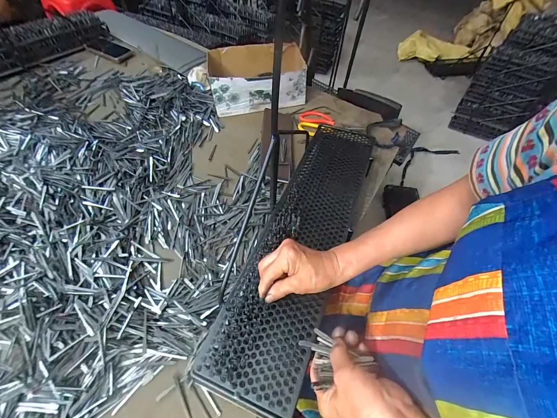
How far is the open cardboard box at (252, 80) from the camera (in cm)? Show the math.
Opposite edges: (209, 80), (306, 80)
True size ~ 30.2 cm
Apparent size = 306 - 209 = 97 px
Focal length ~ 270 px
Depth = focal length * true size / apparent size = 270 * 30.2 / 97 = 84.1 cm
